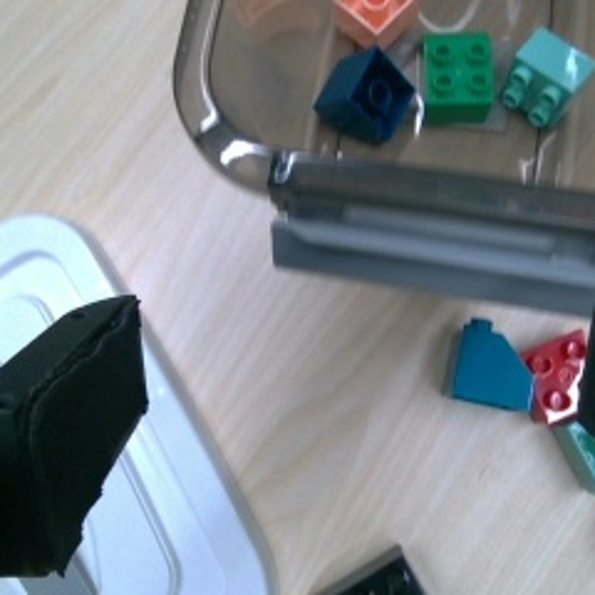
the bin located at x=464, y=207 is the destination; in depth from the camera, the light teal brick located at x=549, y=78 goes closer
the on-screen vertical direction for getting the light teal brick located at x=549, y=78 to the bin located at x=464, y=207 is down
from the camera's view, the light teal brick located at x=549, y=78 is, relative to the dark blue brick located at x=365, y=97, on the right.
